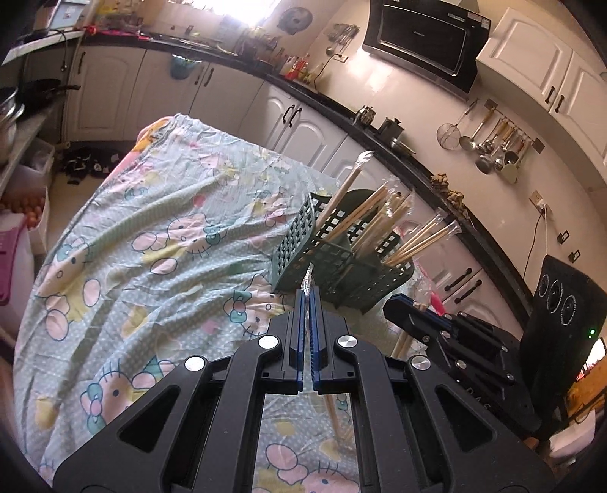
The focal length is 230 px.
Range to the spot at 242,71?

115.4 centimetres

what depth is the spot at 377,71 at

131.4 centimetres

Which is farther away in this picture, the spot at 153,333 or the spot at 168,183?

the spot at 168,183

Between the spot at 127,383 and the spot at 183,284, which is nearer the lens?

the spot at 127,383

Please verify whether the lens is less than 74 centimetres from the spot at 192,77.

no

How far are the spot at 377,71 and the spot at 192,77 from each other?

125.7 centimetres

